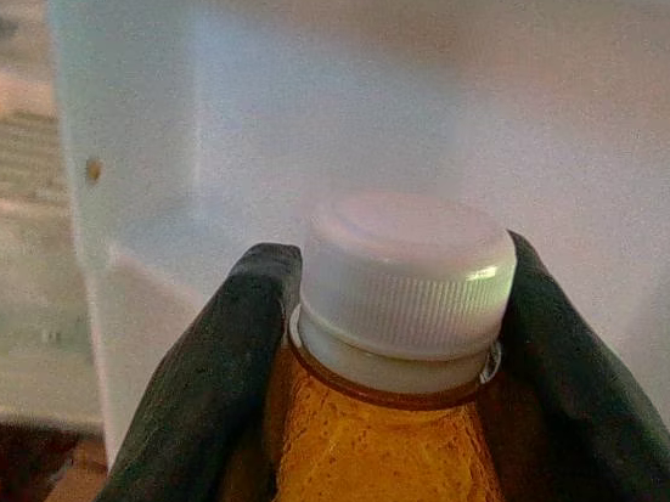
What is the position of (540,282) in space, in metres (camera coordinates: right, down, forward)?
(0.031, 0.005, 0.075)

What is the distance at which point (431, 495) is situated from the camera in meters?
0.066

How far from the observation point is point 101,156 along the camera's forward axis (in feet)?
0.888

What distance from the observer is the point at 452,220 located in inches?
2.78

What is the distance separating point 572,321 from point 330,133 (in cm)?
19.4

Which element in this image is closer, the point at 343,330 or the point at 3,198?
the point at 343,330

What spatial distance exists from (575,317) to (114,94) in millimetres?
260

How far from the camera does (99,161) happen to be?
0.890ft

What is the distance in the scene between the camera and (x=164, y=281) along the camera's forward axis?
27.9 cm

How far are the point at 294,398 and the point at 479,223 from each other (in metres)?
0.036

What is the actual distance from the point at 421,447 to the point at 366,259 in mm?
26

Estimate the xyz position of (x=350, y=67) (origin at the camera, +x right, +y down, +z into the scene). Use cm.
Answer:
(0.7, -8.3, 22.1)

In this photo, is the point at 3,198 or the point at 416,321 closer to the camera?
the point at 416,321

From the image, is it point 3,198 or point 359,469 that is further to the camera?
point 3,198

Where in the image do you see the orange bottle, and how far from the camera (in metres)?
(378, 455), 0.066 metres

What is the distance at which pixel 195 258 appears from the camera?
0.288 metres

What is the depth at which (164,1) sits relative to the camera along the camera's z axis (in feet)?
0.828

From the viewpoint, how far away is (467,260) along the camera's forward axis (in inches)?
2.40
